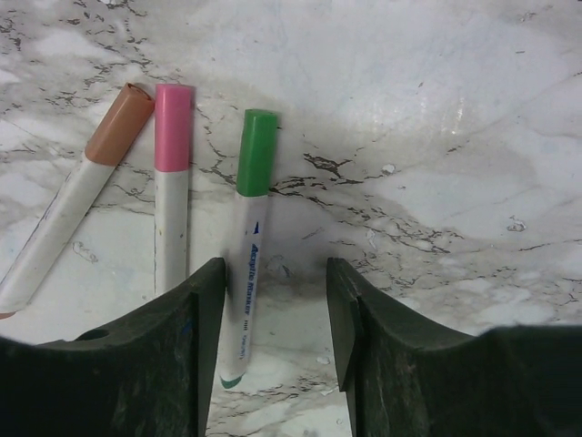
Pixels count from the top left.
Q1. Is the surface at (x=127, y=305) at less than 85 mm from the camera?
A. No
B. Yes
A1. A

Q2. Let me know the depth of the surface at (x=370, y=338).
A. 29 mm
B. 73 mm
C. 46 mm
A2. B

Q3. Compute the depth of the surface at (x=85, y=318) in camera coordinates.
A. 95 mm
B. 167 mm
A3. B

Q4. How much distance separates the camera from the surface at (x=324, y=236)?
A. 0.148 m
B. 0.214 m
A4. A

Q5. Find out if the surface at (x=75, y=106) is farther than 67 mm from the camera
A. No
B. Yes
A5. B

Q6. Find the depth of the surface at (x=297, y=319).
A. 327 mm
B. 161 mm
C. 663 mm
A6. B

